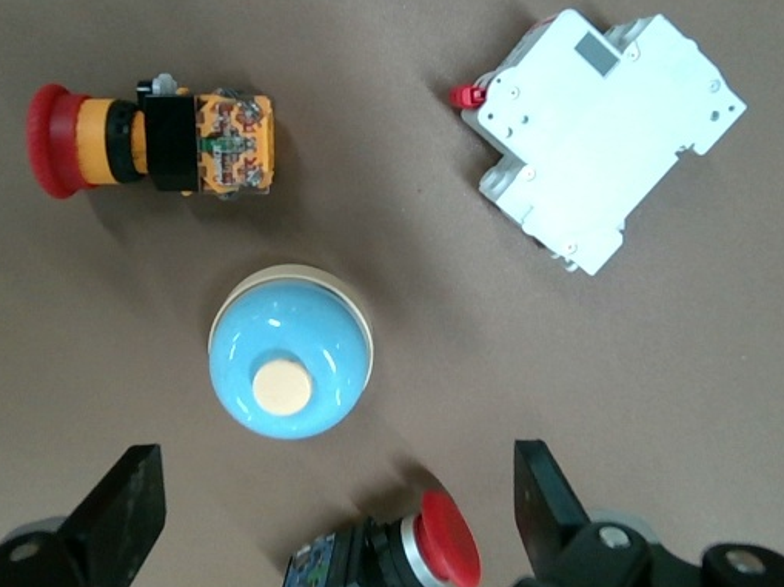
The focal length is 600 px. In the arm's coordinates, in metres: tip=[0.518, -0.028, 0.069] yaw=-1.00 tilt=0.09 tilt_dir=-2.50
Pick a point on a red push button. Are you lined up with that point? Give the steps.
Red push button: pixel (398, 564)
Going straight down, the gripper lands at: (344, 380)
Gap right in the image ≈ 0.018 m
Gap up in the image ≈ -0.077 m
Image right, in the arm's axes = (cos(yaw), sin(yaw)) = (cos(-1.00), sin(-1.00)) = (0.540, -0.841)
Image up, in the arm's axes = (-sin(yaw), cos(yaw)) = (0.841, 0.540)
Move = gap right × image right + gap up × image up = 0.018 × (0.540, -0.841) + (-0.077) × (0.841, 0.540) = (-0.055, -0.057) m
Goal = tip + move = (0.518, -0.028) + (-0.055, -0.057) = (0.463, -0.085) m
Distance to move = √((-0.055)² + (-0.057)²) = 0.079 m
Lined up (within 0.02 m)? 0.079 ≥ 0.02, so no
